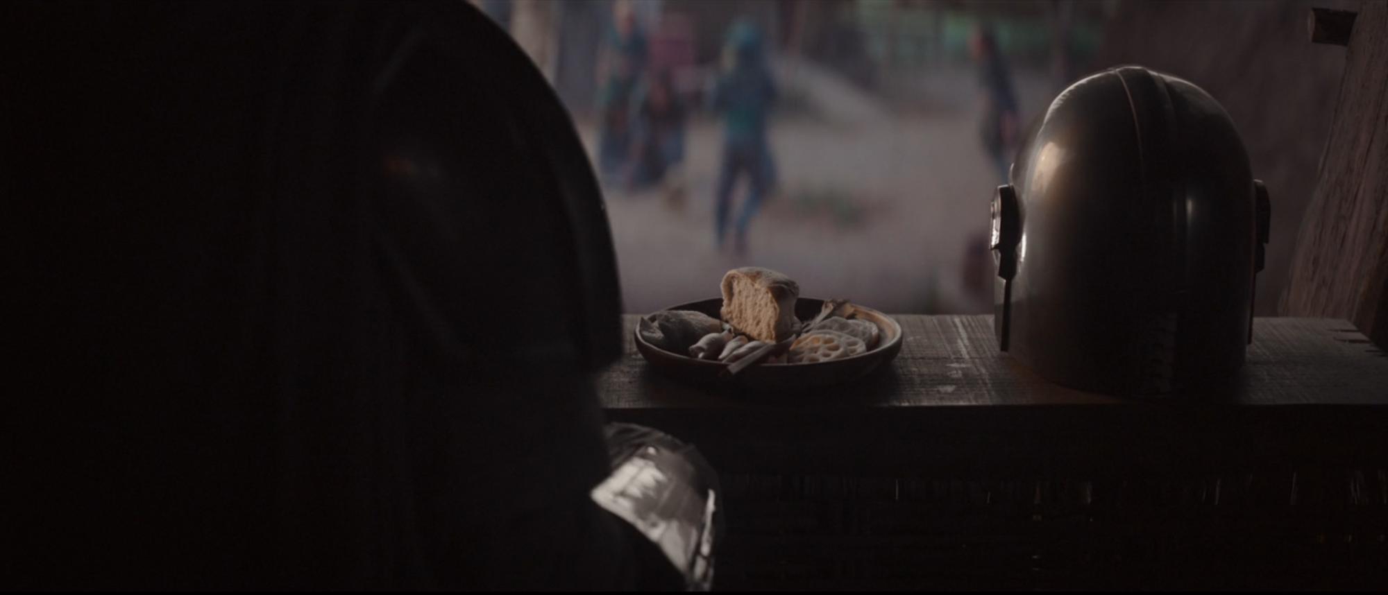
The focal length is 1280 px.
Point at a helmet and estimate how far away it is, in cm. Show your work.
Position in the image: (1130, 238)
Edge pixels: (1113, 391), (1146, 69)
Size in the image = √((1146 - 1113)² + (391 - 69)²) = 324 px
Real size ≈ 29.6 cm
Distance from the camera = focal length · real size / size in the image = 1280 · 29.6 / 324 = 116.9 cm
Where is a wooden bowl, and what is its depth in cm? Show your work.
Position in the image: (777, 370)
Edge pixels: (647, 359), (899, 351)
Size in the image = √((899 - 647)² + (359 - 351)²) = 252 px
Real size ≈ 23.1 cm
Distance from the camera = focal length · real size / size in the image = 1280 · 23.1 / 252 = 117.3 cm
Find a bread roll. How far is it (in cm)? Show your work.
Position in the image: (759, 302)
Edge pixels: (723, 274), (794, 330)
Size in the image = √((794 - 723)² + (330 - 274)²) = 90 px
Real size ≈ 8.9 cm
Distance from the camera = focal length · real size / size in the image = 1280 · 8.9 / 90 = 126.6 cm
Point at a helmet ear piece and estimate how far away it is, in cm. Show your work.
Position in the image: (1005, 255)
Edge pixels: (1002, 349), (1006, 184)
Size in the image = √((1006 - 1002)² + (349 - 184)²) = 165 px
Real size ≈ 16.3 cm
Distance from the camera = focal length · real size / size in the image = 1280 · 16.3 / 165 = 126.4 cm
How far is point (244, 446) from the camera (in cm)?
67.5
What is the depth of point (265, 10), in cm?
67.6
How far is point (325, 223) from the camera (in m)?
0.660
